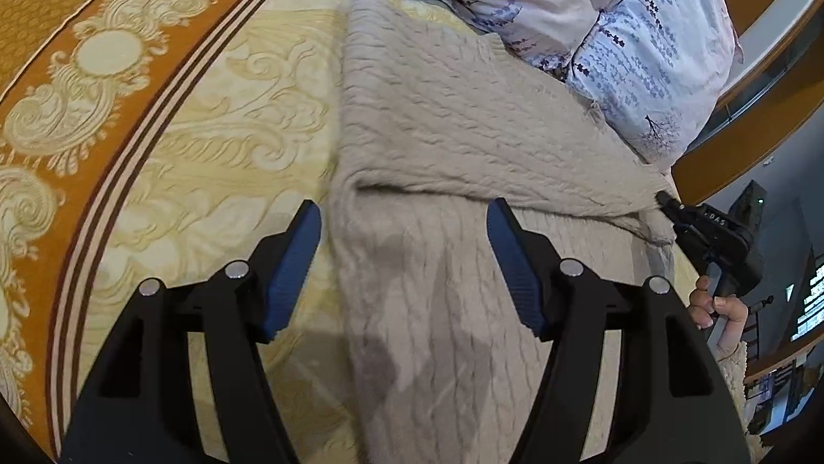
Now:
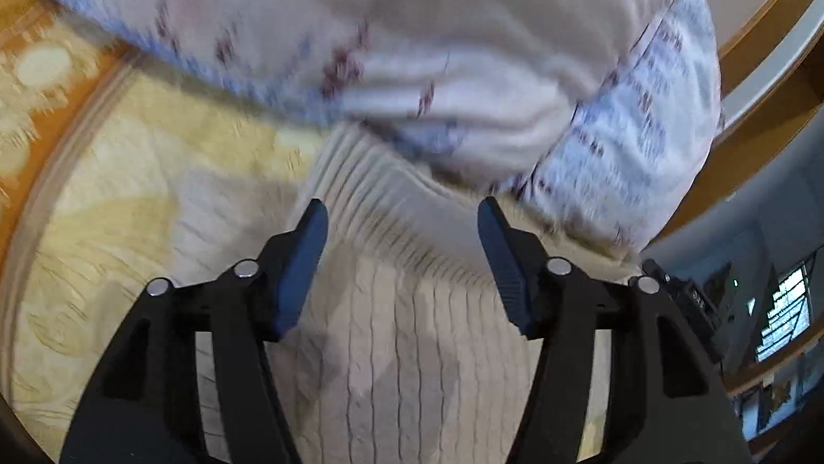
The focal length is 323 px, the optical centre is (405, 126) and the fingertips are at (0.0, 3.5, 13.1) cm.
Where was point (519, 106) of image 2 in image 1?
out of view
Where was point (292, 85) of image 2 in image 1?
out of view
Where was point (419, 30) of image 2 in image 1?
out of view
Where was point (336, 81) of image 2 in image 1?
out of view
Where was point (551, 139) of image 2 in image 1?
[581, 24]
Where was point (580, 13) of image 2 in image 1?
out of view
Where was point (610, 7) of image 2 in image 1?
out of view
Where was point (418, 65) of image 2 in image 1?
out of view
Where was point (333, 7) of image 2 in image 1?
out of view
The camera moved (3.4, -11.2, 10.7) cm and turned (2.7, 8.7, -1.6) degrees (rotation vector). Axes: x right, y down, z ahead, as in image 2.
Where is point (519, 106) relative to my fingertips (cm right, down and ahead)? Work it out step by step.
Match in image 1: out of view, so can't triangulate
Estimated depth ≈ 22.3 cm
Right of the camera ≈ 8.3 cm
Down from the camera ≈ -1.4 cm
From the fingertips = (right, down, depth) - fingertips = (8.3, -1.4, 22.3) - (0.0, 3.5, 13.1) = (8.3, -4.9, 9.2) cm
Between the fingers? no
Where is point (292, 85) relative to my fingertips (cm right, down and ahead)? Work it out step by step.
Match in image 1: out of view, so can't triangulate
Estimated depth ≈ 17.2 cm
Right of the camera ≈ -6.3 cm
Down from the camera ≈ -2.3 cm
From the fingertips = (right, down, depth) - fingertips = (-6.3, -2.3, 17.2) - (0.0, 3.5, 13.1) = (-6.3, -5.8, 4.1) cm
Between the fingers? no
